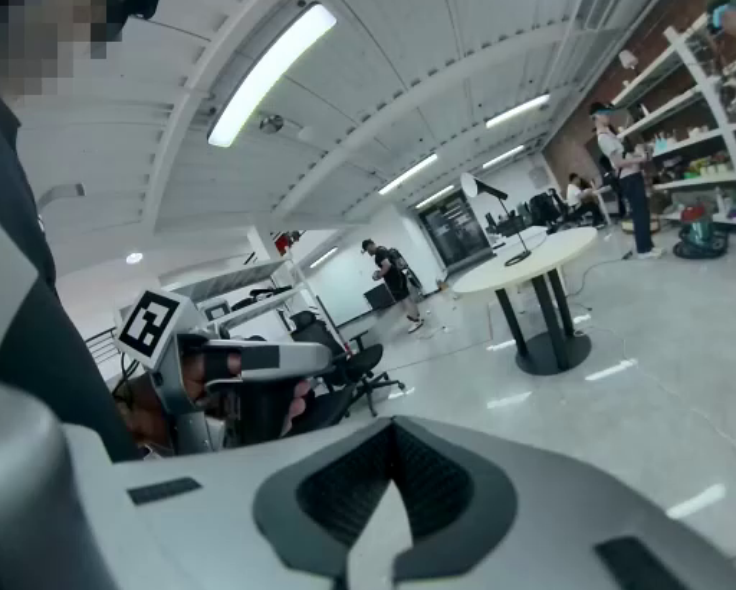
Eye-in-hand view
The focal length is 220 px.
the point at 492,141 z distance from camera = 3939 millimetres
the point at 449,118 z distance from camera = 2718 millimetres
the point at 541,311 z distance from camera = 1681 millimetres
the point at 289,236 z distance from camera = 5819 millimetres
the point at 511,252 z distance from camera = 1451 millimetres
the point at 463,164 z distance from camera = 4686 millimetres
